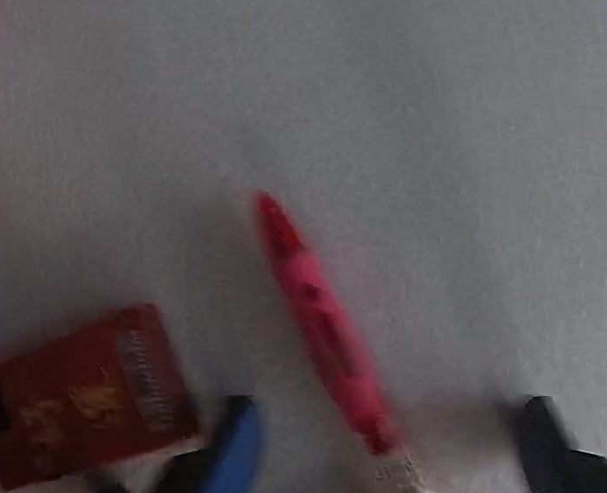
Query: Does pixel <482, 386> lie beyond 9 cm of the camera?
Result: yes
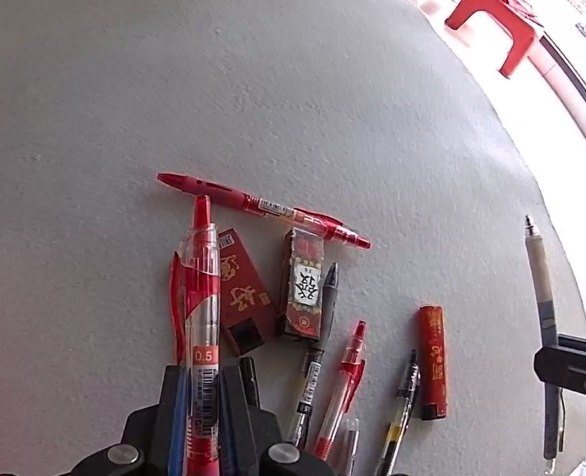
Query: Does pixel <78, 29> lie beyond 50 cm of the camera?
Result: no
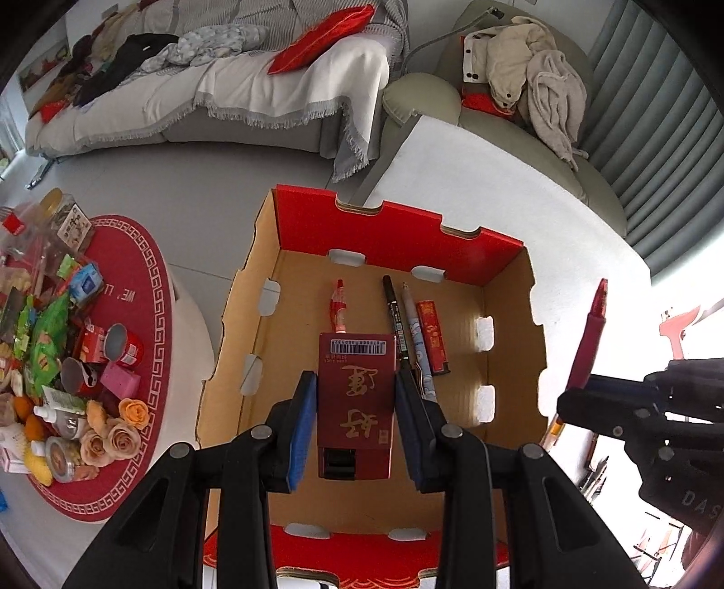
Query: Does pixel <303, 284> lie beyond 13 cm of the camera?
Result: yes
